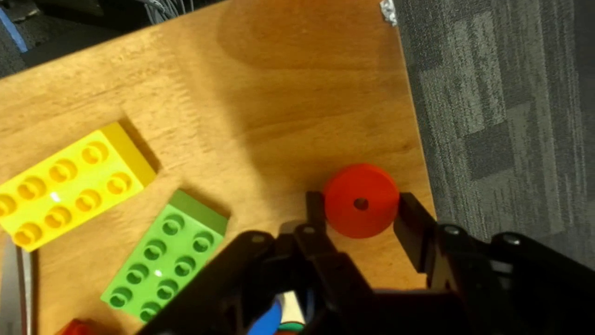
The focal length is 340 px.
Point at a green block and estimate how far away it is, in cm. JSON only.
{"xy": [162, 260], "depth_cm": 16.4}
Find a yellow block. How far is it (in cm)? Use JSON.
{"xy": [74, 186], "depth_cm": 14.8}
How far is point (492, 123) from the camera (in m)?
1.118
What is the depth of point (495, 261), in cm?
11.7
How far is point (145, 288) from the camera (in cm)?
16.7
